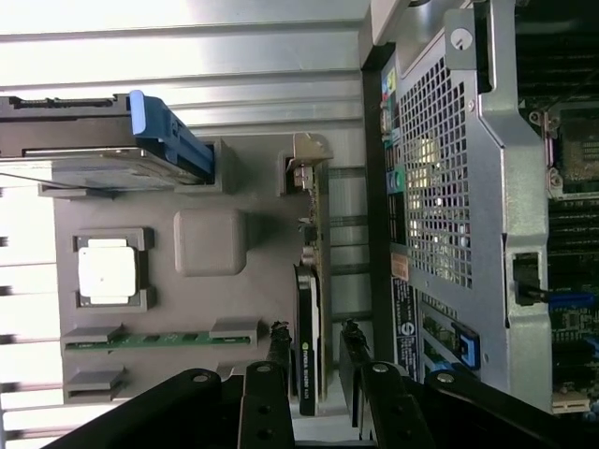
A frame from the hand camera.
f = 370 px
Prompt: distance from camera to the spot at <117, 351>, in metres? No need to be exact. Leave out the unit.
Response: 0.29

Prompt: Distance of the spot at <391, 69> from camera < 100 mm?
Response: no

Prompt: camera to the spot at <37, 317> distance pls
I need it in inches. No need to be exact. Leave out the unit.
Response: 12

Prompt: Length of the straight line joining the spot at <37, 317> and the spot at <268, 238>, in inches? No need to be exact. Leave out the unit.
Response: 8

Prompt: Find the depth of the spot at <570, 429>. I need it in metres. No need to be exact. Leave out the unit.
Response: 0.08

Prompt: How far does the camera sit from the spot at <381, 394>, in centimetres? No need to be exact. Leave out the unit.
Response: 9

